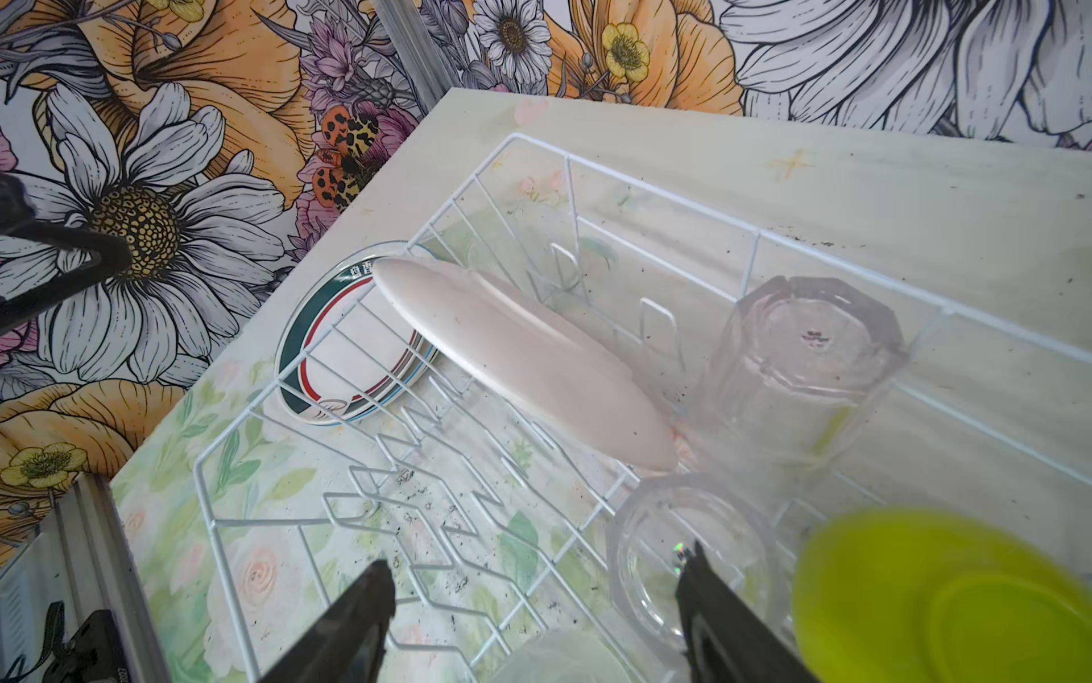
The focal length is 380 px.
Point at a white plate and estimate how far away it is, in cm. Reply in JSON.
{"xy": [518, 359], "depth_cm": 14.6}
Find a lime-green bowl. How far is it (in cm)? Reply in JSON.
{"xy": [945, 596], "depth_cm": 14.4}
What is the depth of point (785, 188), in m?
0.338
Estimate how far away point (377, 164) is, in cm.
64.1
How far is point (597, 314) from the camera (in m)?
0.345
